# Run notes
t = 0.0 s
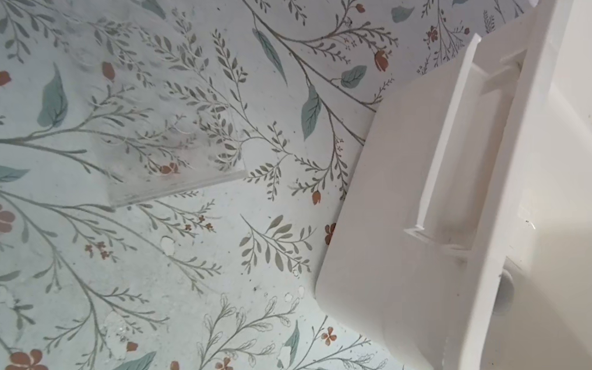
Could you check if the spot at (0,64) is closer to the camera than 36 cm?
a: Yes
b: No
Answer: a
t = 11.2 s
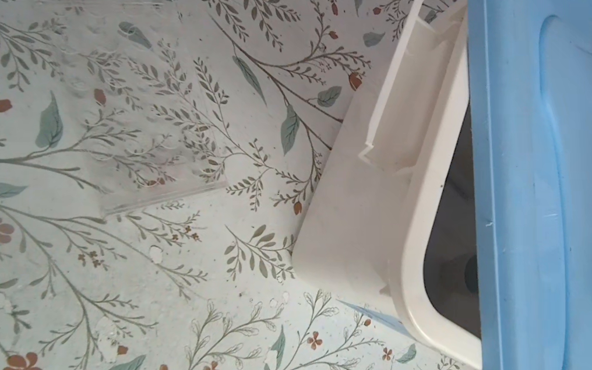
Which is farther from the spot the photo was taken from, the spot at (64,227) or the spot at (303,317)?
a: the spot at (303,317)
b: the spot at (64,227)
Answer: a
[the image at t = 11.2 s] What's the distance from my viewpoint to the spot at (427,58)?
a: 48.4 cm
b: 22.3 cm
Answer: b
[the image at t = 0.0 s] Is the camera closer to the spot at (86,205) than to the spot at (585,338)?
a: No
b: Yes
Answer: b
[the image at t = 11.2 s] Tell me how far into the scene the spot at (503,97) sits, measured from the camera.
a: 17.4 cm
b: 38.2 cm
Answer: a
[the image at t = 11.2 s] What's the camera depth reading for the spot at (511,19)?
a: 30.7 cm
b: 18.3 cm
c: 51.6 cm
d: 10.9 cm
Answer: b
